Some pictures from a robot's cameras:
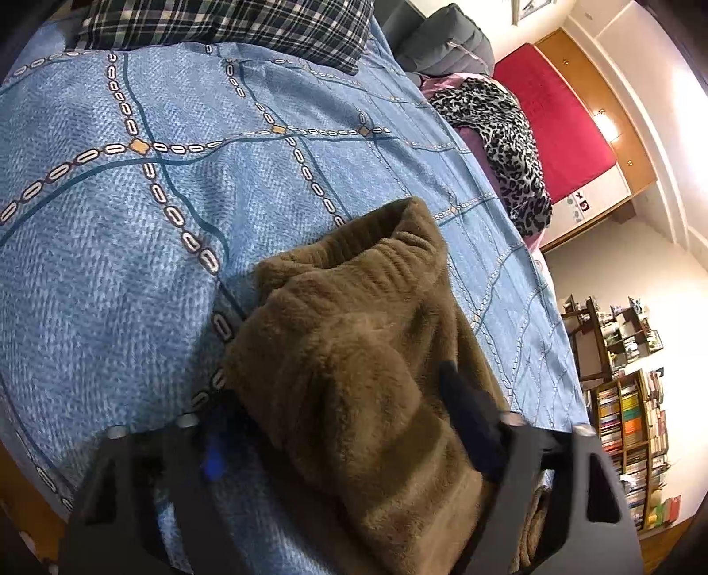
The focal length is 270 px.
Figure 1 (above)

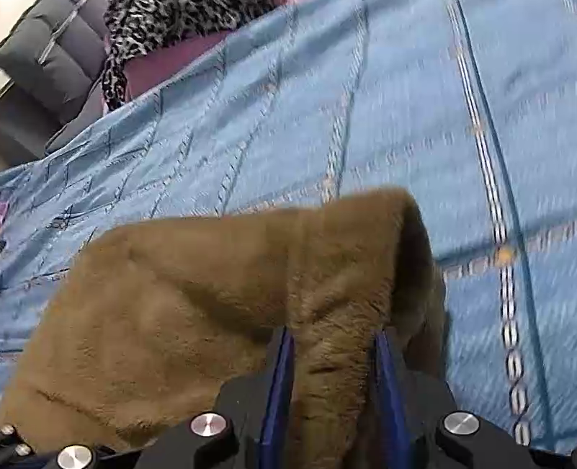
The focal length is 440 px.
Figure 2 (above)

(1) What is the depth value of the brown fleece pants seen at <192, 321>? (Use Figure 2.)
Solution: 19.3 cm
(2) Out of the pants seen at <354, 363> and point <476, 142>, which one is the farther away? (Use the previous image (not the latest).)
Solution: Point <476, 142>
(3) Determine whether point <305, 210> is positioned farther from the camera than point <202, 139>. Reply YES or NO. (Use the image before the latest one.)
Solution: YES
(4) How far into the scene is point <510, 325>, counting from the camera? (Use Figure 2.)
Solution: 19.2 cm
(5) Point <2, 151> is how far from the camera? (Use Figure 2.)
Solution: 134.6 cm
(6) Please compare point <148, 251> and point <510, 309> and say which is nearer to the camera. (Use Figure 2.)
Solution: Point <510, 309>
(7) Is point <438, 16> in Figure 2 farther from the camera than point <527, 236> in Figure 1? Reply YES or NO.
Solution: NO
